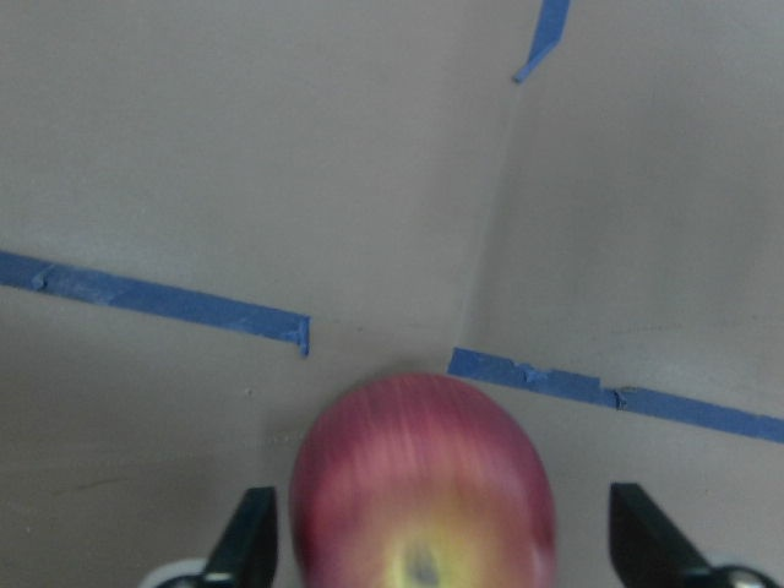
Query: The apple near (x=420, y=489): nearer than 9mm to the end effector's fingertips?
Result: No.
